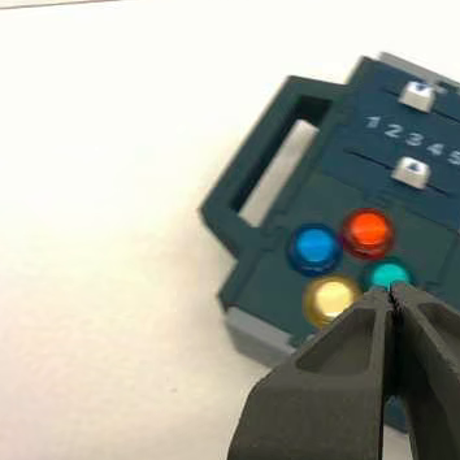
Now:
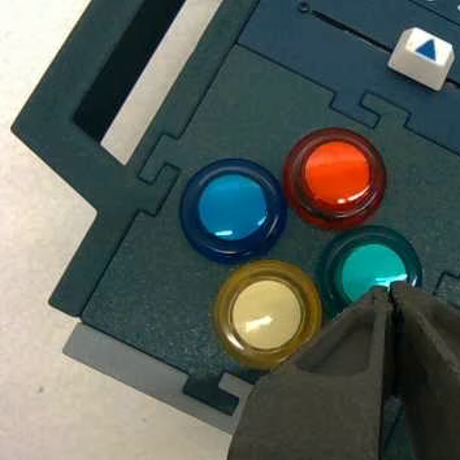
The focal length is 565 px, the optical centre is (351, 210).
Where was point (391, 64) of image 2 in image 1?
[395, 176]
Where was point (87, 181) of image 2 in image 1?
[236, 235]
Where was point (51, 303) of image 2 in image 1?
[217, 297]
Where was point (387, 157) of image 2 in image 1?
[395, 223]
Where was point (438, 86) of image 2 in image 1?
[421, 187]
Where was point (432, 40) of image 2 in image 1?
[415, 163]
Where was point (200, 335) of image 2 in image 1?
[298, 313]
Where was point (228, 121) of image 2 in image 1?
[310, 205]
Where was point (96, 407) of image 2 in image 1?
[210, 401]
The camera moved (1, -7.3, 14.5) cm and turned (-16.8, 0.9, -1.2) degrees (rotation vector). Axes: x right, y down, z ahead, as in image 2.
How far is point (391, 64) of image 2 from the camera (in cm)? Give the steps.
Match in image 1: (395, 176)
Lens distortion: small
Corrected for the turn = (395, 176) rotated by (16.8, -0.9, 1.2) degrees = (391, 3)
Parallax in y = 3 − 64 = -61 px
Pixels from centre = 3 − 210 = -207 px
Depth = (focal length × move down − pixels from centre × move ahead) / parallax = (565 × (-7.3) − (-207) × 14.5) / (-61) = (-4124.5 − (-3001.5)) / (-61) = -1123 / (-61) = 18.4 cm
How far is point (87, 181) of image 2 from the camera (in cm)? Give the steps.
Match in image 1: (236, 235)
Lens distortion: small
Corrected for the turn = (236, 235) rotated by (16.8, -0.9, 1.2) degrees = (224, 63)
Parallax in x = 224 − 87 = 137 px
Pixels from centre = 224 − 351 = -127 px
Depth = (focal length × move right − pixels from centre × move ahead) / parallax = (565 × 1 − (-127) × 14.5) / 137 = (565 − (-1841.5)) / 137 = 2406.5 / 137 = 17.6 cm
